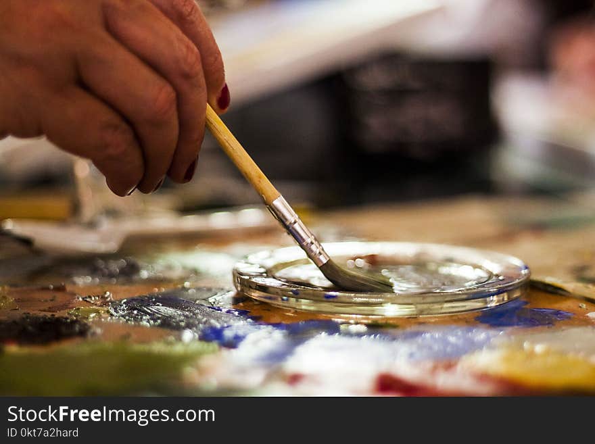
Query: Calculate the distance from the paintbrush at column 291, row 217 to the wooden brush handle at column 241, row 157. No need to be exact.
Result: about 1 in
